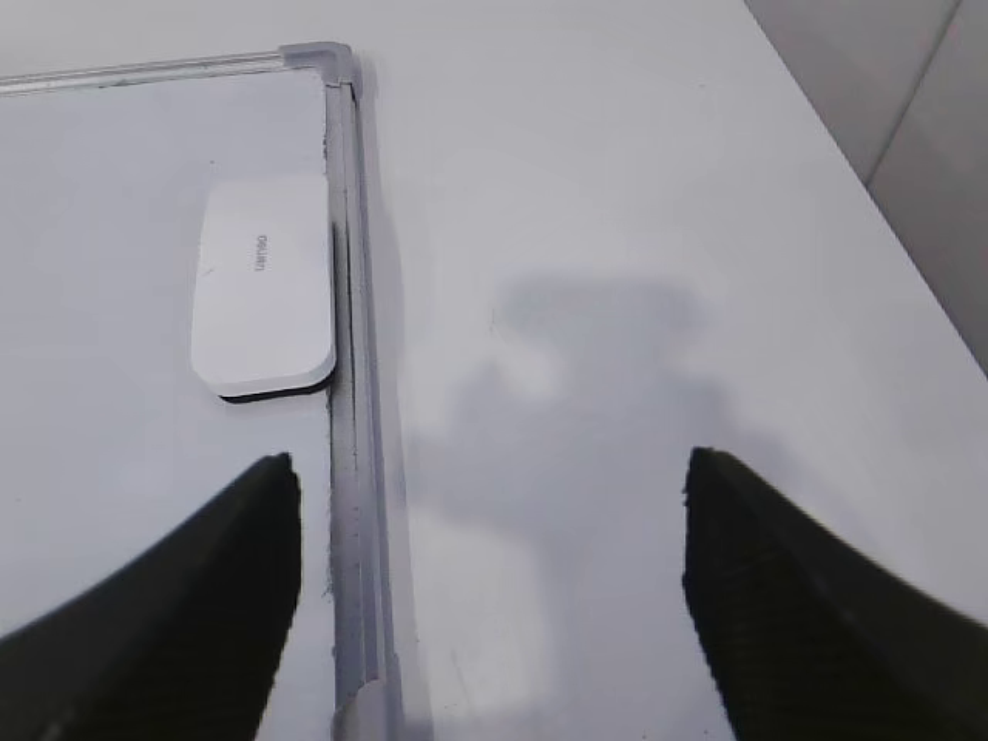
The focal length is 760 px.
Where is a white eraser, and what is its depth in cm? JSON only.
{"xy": [263, 309], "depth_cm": 34.0}
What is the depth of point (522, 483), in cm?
32.7
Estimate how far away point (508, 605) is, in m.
0.296
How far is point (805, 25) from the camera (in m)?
0.718
